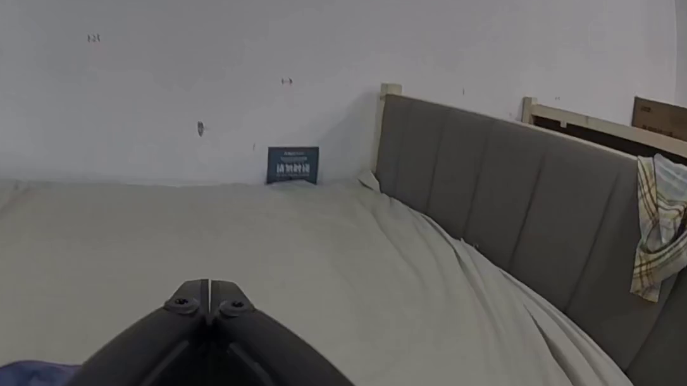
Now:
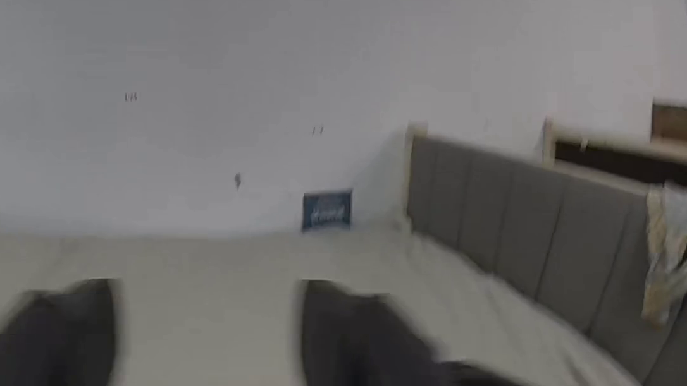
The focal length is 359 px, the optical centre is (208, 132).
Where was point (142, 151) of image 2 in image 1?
[102, 96]
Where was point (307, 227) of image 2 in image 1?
[271, 181]
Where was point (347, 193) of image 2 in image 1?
[314, 150]
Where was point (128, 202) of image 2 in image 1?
[86, 148]
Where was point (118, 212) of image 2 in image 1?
[75, 159]
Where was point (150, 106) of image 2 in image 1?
[112, 48]
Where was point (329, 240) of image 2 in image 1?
[292, 196]
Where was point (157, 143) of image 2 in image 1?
[118, 87]
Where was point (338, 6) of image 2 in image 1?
out of view
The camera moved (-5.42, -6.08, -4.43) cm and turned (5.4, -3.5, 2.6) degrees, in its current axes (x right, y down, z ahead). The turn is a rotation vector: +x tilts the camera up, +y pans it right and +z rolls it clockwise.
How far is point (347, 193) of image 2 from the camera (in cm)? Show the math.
Same point in image 1: (314, 150)
Lens distortion: too large to triangulate
Estimated depth ~ 118.8 cm
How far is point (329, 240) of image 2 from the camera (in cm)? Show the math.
Same point in image 1: (292, 196)
Lens distortion: too large to triangulate
Estimated depth ~ 105.6 cm
